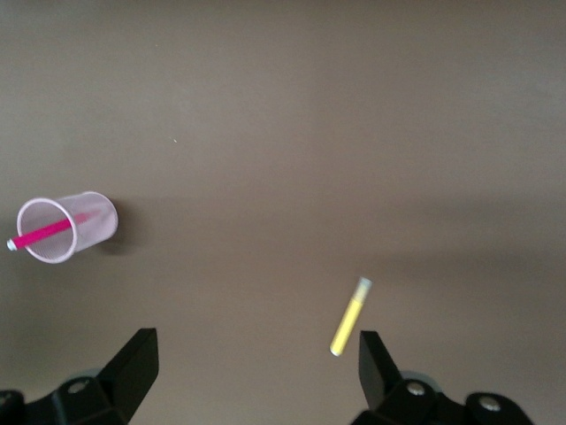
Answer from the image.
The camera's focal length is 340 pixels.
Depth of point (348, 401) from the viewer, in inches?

about 21.7 inches

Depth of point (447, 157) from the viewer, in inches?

about 17.9 inches

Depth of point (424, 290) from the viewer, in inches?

about 19.5 inches

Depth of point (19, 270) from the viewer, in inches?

about 23.8 inches

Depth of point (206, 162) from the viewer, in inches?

about 20.1 inches

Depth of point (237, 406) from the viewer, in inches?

about 23.1 inches

